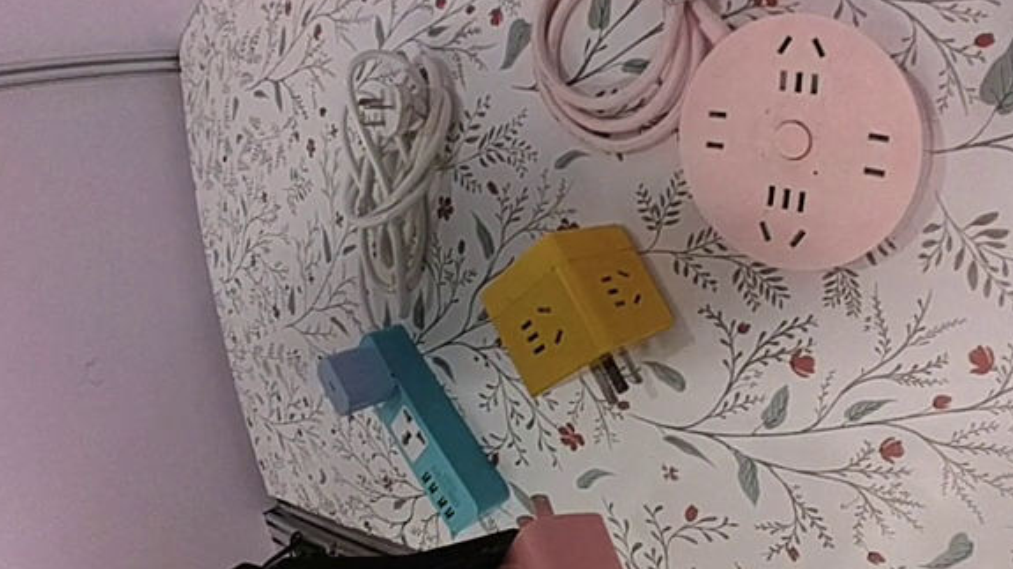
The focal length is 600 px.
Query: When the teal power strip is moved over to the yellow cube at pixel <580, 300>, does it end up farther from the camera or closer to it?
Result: Closer.
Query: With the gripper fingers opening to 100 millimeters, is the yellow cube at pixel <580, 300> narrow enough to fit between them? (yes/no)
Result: Yes.
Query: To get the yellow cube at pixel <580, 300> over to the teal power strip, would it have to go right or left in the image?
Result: Left.
